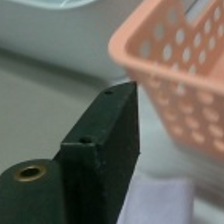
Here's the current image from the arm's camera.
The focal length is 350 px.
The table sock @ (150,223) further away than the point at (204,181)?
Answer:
nope
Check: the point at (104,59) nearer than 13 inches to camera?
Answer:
yep
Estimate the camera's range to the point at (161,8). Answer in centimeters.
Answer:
19.0
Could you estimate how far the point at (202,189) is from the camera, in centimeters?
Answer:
20.1
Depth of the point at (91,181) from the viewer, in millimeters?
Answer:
76
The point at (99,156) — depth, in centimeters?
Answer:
7.4
